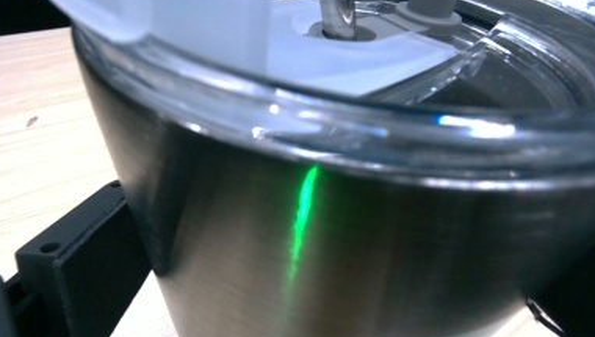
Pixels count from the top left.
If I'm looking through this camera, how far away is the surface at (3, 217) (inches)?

8.4 inches

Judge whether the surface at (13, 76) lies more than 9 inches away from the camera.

Yes

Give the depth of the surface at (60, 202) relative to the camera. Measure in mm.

225 millimetres

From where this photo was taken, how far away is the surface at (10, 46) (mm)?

395 millimetres

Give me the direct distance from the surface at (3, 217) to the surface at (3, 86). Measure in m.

0.188 metres

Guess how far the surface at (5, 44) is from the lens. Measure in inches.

15.6 inches

